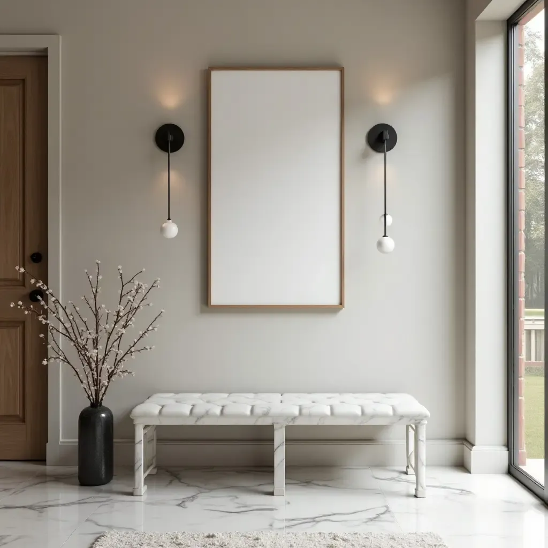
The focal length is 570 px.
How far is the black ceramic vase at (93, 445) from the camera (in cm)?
264.3
